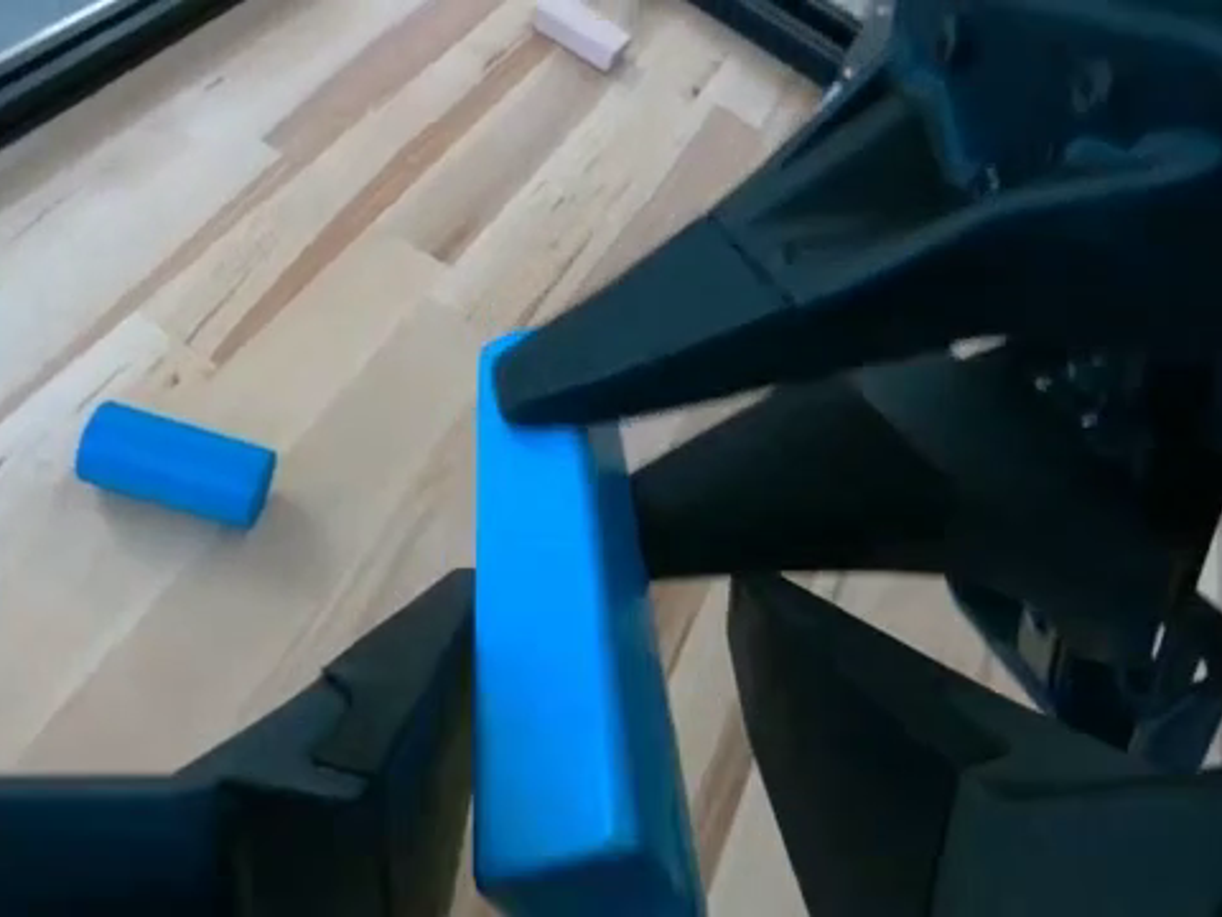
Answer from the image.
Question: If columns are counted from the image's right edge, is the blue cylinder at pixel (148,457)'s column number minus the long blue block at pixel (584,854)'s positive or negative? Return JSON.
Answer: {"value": "positive"}

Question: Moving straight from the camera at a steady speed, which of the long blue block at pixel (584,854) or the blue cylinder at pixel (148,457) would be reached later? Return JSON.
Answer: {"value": "the blue cylinder"}

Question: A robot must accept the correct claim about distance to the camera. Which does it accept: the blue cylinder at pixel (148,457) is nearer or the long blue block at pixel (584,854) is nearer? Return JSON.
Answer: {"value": "the long blue block is nearer"}

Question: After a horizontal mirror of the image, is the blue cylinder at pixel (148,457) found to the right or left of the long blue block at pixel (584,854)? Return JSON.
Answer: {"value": "right"}

